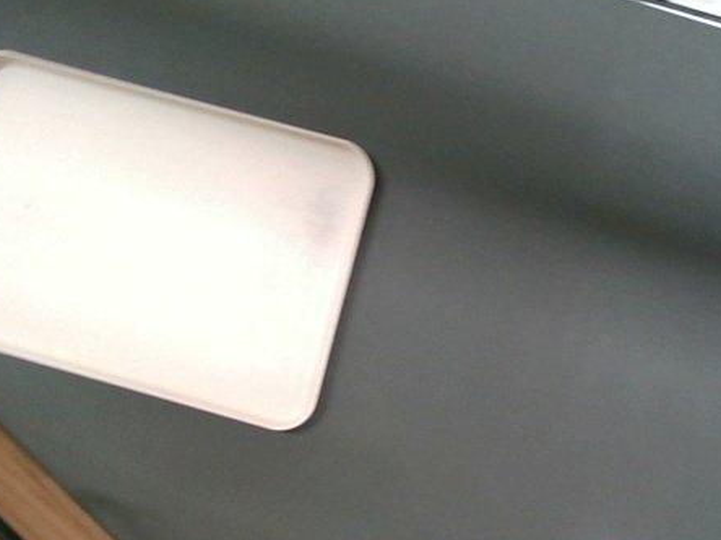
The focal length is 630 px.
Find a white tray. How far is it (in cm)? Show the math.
Pixel: (146, 240)
Endpoints: (104, 380), (179, 98)
Size in pixels = √((179 − 104)² + (380 − 98)²) = 292 px
Physical size ≈ 27.0 cm
Distance from the camera = focal length × physical size ÷ size in pixels = 630 × 27.0 ÷ 292 = 58.3 cm
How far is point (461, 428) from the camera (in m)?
0.575
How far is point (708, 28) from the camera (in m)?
0.534
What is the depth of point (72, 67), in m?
0.562
